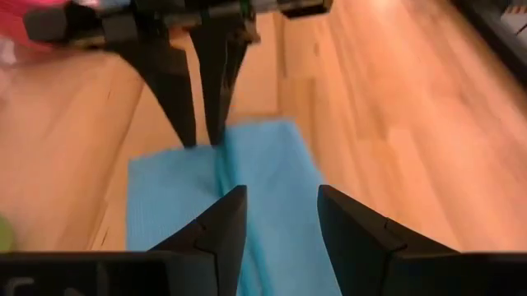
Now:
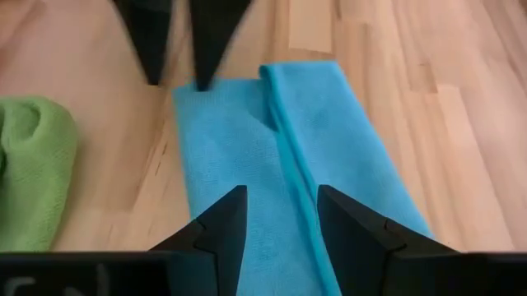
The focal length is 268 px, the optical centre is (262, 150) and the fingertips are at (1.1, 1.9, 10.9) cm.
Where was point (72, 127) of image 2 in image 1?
[8, 230]
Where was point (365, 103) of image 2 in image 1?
[313, 155]
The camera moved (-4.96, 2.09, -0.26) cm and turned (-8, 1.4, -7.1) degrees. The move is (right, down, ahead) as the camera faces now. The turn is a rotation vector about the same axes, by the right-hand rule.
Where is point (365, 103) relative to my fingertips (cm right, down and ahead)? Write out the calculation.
Match in image 1: (313, 155)
Lens distortion: small
Without the rotation = (313, 155) rotated by (8, -1.4, 7.1) degrees = (308, 123)
Disparity in x = 308 - 365 = -57 px
Pixels from centre = 308 - 262 = 46 px
Depth = (focal length * move right - pixels from centre * move ahead) / disparity = (268 * (-4.96) - 46 * (-0.26)) / (-57) = (-1329.28 - (-11.96)) / (-57) = -1317.32 / (-57) = 23.1 cm
Right of the camera = (x - centre x) * depth / focal length = (365 - 262) * 23.1 / 268 = 8.9 cm
Down from the camera = (y - centre y) * depth / focal length = (103 - 150) * 23.1 / 268 = -4.1 cm
Offset = (right, down, depth) - fingertips = (8.9, -4.1, 23.1) - (1.1, 1.9, 10.9) = (7.8, -6.0, 12.2) cm
Would the fingertips close on that exact spot? no
